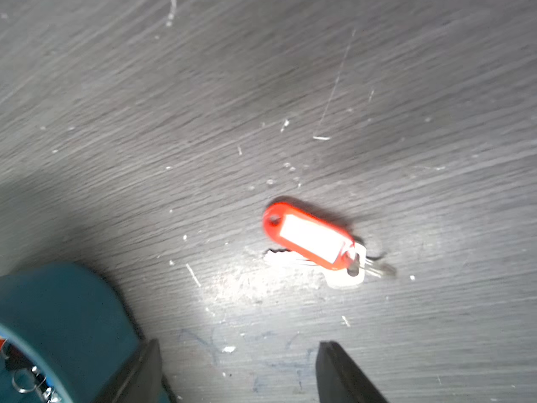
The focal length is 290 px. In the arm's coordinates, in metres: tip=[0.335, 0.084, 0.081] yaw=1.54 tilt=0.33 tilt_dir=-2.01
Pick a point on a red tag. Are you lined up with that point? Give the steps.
Red tag: pixel (305, 234)
Spot straight below the gripper: (284, 250)
Error right in the image ~ 0.011 m
Error up in the image ~ 0.010 m
Image right, in the arm's axes = (cos(yaw), sin(yaw)) = (cos(1.54), sin(1.54)) = (0.031, 1.000)
Image up, in the arm's axes = (-sin(yaw), cos(yaw)) = (-1.000, 0.031)
Move = error right * image right + error up * image up = 0.011 * (0.031, 1.000) + 0.010 * (-1.000, 0.031) = (-0.010, 0.011) m
Target = tip + move = (0.335, 0.084) + (-0.010, 0.011) = (0.325, 0.095) m
Length of the move = sqrt((-0.010)**2 + 0.011**2) = 0.015 m
Lined up (within 0.02 m)? 0.015 < 0.02, so yes
